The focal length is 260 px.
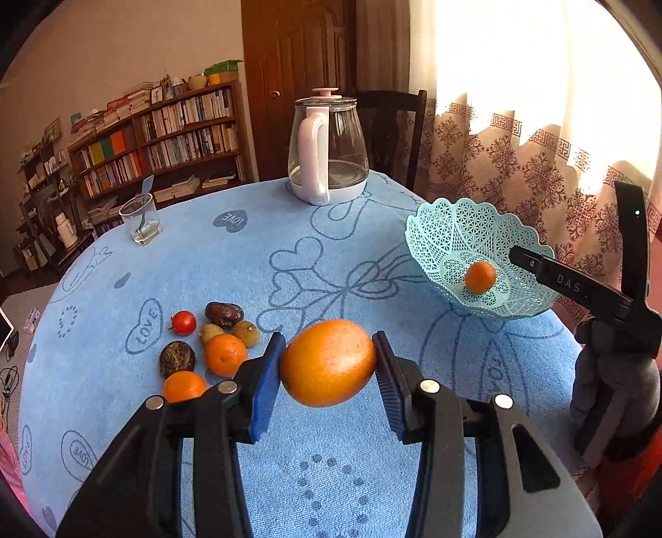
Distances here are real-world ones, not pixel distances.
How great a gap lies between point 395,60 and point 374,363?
1704mm

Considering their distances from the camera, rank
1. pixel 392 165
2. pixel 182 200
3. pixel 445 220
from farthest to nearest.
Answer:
pixel 182 200, pixel 392 165, pixel 445 220

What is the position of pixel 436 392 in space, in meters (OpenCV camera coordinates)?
(0.034, 0.038, 0.070)

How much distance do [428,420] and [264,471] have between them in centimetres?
16.1

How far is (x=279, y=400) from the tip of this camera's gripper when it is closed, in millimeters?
106

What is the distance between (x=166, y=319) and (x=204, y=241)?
154 millimetres

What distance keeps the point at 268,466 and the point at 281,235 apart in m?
0.299

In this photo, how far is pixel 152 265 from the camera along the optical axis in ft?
1.079

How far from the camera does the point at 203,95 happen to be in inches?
50.51

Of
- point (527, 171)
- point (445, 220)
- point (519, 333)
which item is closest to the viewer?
point (519, 333)

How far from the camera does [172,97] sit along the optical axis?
1.220m

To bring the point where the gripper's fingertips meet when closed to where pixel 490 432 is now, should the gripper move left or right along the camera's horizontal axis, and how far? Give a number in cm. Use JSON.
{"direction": "right", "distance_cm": 4.9}

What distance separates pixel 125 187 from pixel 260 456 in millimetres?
2432

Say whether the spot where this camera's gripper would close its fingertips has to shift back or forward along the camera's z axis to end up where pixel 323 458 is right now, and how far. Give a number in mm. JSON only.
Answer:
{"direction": "forward", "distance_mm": 26}

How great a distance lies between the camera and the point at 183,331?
234 mm

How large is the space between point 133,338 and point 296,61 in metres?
1.991

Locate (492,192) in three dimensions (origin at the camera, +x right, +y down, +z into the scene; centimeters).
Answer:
(61.8, -30.2, 77.8)

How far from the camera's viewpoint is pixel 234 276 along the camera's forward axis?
30.8 centimetres

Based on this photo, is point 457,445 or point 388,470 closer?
point 457,445

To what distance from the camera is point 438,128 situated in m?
0.909

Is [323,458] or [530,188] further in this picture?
[530,188]

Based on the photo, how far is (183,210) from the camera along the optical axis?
0.458 metres

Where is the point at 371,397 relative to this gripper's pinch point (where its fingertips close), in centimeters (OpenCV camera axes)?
(3.6, 7.0, 6.4)

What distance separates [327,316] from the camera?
10.27 inches

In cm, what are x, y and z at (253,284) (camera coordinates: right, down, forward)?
(-9.1, 1.4, 29.8)

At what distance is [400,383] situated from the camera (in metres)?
0.078
